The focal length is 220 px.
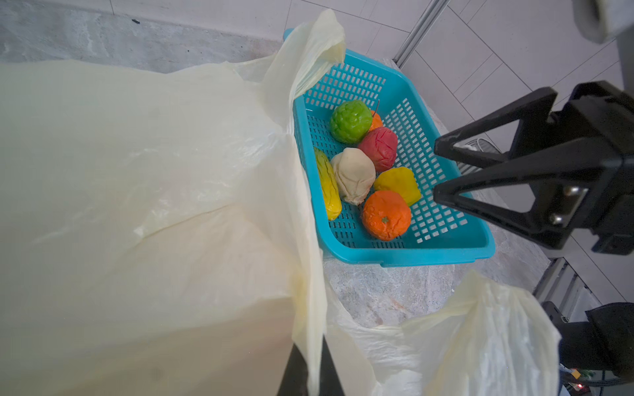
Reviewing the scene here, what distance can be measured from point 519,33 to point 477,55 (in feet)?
0.298

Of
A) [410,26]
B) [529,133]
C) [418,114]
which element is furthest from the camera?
[410,26]

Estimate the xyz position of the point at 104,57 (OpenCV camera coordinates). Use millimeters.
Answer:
(-307, -214, 333)

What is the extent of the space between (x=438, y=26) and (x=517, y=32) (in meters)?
0.226

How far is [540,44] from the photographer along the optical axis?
54.5cm

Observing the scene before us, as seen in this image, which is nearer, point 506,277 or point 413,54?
point 506,277

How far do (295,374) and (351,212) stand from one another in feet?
1.097

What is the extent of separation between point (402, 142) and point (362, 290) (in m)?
0.293

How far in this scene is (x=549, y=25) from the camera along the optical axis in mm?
528

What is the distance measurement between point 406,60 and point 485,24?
0.231m

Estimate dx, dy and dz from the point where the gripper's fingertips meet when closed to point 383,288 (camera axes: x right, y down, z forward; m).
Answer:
(0.119, 0.067, 0.252)

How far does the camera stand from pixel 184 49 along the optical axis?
0.411 meters

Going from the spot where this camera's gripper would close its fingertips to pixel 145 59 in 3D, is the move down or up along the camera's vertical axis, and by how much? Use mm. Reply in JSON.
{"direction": "up", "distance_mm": 280}

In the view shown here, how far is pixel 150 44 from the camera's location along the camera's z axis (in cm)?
38.2

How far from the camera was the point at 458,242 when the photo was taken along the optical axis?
1.127ft

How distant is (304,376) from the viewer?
6.8 cm

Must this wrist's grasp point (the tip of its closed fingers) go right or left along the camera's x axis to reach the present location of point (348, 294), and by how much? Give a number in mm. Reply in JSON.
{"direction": "right", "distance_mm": 60}

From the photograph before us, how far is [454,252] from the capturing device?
28.4 cm

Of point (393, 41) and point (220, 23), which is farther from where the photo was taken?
point (393, 41)

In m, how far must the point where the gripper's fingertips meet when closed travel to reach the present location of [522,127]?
0.223

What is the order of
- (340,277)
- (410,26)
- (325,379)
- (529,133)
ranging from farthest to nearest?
(410,26) → (340,277) → (529,133) → (325,379)

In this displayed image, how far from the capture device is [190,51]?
41.4 cm

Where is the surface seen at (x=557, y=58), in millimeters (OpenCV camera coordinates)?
(592, -335, 527)

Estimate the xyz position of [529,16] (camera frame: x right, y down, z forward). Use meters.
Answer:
(0.551, -0.447, 0.550)

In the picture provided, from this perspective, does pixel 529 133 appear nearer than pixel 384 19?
Yes

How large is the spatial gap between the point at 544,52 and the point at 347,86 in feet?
1.694

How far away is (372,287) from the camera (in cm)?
34.0
